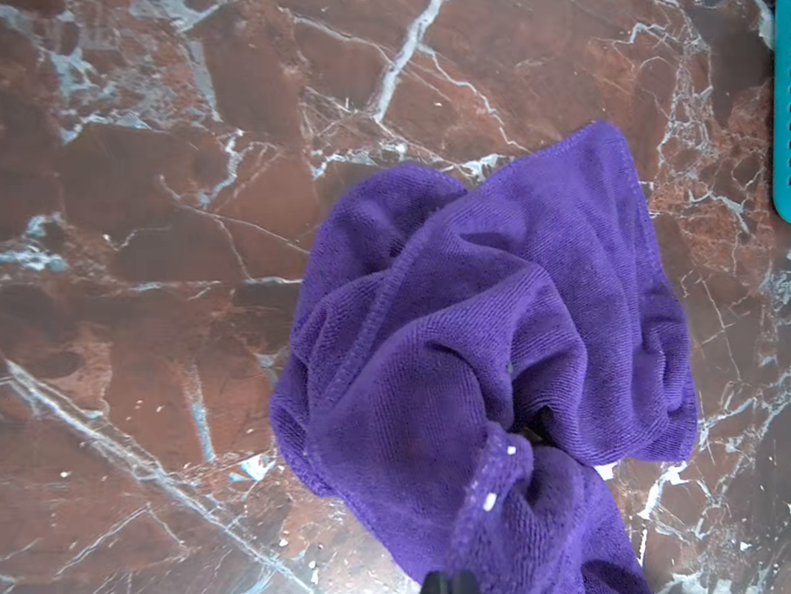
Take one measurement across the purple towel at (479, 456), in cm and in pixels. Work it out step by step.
True span ~ 19.8 cm
Edges: (315, 493), (698, 408)
Apparent span = sqrt((698 - 315)**2 + (493 - 408)**2) = 392 px
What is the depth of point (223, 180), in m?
0.177
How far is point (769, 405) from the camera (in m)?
0.276
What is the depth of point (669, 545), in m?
0.249
